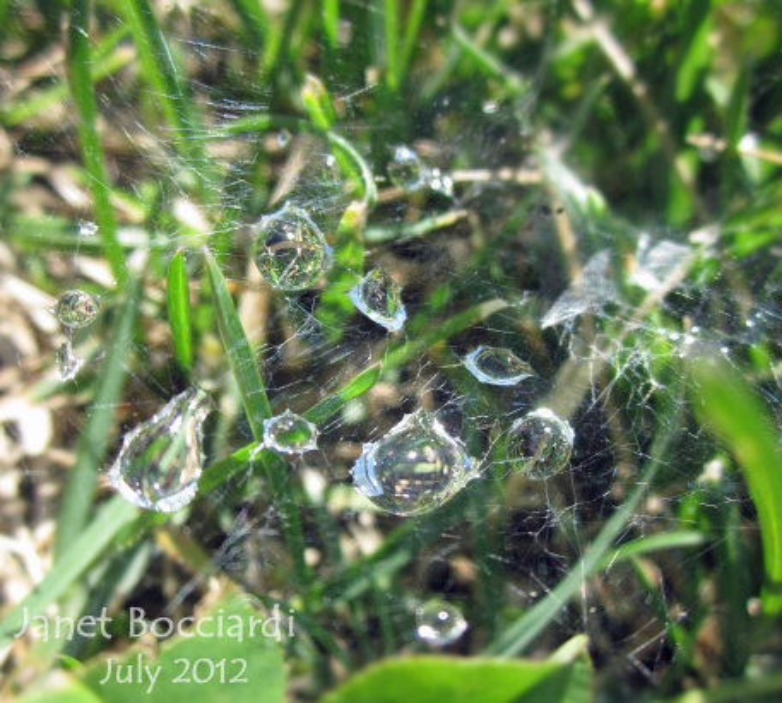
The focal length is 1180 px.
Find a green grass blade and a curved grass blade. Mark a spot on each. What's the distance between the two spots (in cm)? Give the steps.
Green grass blade: pixel (255, 411), depth ~ 6.5 cm
Curved grass blade: pixel (100, 421), depth ~ 6.9 cm
Offset in the image plane ~ 1.0 cm
Depth offset = 6.9 - 6.5 = 0.4 cm
Straight-line distance = sqrt(offset in the image plane**2 + depth offset**2) = sqrt(1.0**2 + 0.4**2) = 1.1 cm
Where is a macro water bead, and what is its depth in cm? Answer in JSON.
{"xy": [165, 455], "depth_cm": 6.4}
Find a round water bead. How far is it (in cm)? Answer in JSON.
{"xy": [413, 467], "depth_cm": 6.3}
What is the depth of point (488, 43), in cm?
8.9
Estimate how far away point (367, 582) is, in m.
0.066
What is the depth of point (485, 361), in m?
0.070
